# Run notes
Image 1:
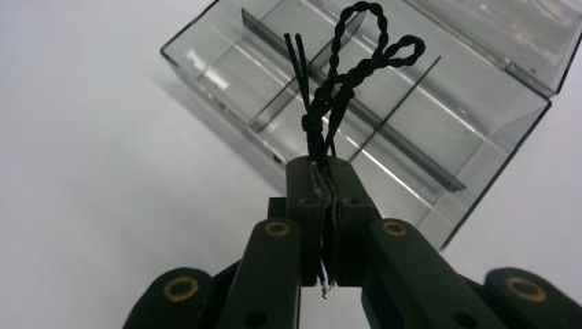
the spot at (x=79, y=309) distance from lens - 18.1 centimetres
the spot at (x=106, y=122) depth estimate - 20.7 centimetres
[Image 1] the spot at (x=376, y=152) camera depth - 20.4 centimetres
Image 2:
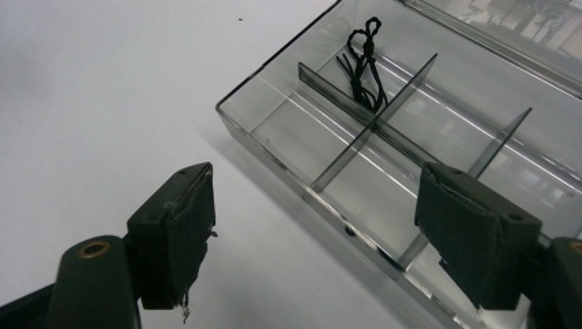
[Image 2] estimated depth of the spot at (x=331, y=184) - 18.4 centimetres
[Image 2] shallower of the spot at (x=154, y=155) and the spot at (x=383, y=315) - the spot at (x=383, y=315)
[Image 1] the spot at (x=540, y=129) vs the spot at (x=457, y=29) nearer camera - the spot at (x=457, y=29)
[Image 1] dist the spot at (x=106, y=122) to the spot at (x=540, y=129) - 31.1 centimetres
